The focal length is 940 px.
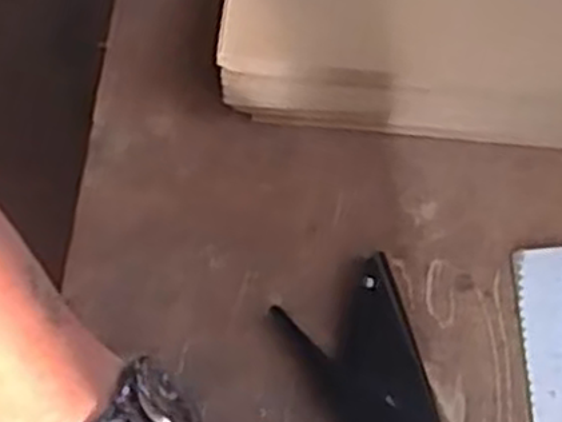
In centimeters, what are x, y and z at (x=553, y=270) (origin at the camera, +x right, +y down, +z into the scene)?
(16.4, 3.6, 55.3)

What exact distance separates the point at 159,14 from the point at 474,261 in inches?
10.25

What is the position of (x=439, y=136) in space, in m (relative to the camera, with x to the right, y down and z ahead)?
(0.100, -0.047, 0.590)

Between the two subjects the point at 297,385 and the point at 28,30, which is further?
the point at 28,30

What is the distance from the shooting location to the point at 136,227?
1.953 feet

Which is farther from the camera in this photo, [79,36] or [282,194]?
[79,36]

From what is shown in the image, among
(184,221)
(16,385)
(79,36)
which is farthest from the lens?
(79,36)

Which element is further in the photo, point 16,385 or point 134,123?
point 134,123

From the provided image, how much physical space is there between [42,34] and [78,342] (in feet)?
3.90

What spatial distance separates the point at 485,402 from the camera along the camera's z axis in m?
0.54

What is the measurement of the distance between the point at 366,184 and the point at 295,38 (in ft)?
0.34

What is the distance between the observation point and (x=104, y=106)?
618 mm

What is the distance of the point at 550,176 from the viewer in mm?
577

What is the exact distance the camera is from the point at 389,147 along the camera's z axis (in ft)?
1.96

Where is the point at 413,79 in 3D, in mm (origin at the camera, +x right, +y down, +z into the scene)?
(76, -75, 538)

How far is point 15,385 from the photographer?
0.35 m

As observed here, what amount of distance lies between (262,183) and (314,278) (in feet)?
0.22

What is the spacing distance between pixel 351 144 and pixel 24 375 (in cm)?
29.7

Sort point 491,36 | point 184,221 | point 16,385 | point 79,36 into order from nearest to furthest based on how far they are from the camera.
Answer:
point 16,385 → point 491,36 → point 184,221 → point 79,36

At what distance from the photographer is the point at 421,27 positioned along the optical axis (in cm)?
53.8

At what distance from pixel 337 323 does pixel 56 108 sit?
0.99 meters

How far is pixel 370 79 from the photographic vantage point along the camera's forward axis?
1.764ft

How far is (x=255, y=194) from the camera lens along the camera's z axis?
59.1 cm
